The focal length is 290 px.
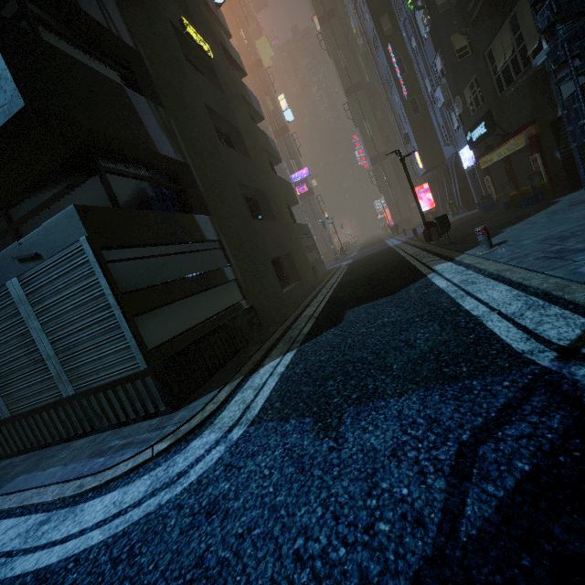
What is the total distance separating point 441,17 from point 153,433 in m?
22.3

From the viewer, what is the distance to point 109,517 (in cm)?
269

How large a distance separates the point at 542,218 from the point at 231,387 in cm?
887

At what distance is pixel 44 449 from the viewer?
5598 mm

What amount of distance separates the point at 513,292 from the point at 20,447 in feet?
30.0

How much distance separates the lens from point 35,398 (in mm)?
5375

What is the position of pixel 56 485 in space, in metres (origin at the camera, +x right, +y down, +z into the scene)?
(-3.07, 2.51, 3.80)

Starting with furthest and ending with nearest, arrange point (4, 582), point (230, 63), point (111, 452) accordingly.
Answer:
1. point (230, 63)
2. point (111, 452)
3. point (4, 582)

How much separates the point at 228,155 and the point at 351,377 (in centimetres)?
1010

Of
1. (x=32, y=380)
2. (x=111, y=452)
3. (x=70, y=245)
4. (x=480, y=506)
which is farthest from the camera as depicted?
(x=32, y=380)

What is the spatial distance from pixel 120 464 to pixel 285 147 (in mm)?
42948

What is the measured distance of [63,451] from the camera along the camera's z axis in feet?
16.4

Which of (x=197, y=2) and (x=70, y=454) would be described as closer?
(x=70, y=454)

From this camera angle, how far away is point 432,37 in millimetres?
16422

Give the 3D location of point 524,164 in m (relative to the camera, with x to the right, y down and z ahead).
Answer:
(9.79, -5.43, 12.36)

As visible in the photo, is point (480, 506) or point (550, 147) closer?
point (480, 506)

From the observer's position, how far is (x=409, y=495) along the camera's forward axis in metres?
1.70

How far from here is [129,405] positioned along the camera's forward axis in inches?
189

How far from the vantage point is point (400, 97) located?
2173 cm

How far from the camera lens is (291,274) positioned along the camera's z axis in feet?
46.4

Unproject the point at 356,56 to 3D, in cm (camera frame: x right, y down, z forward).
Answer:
(870, -3236, 4006)

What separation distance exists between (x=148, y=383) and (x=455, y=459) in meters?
4.32

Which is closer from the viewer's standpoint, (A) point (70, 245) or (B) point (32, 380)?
(A) point (70, 245)
